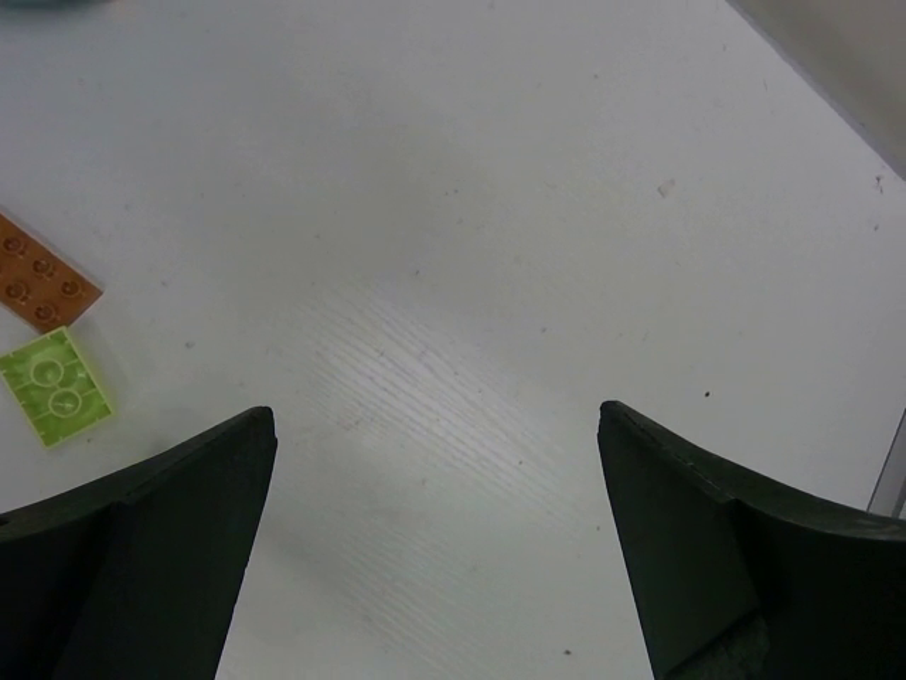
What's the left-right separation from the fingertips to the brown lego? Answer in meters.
left: 0.192 metres
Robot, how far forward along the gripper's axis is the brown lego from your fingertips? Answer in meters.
0.110 metres
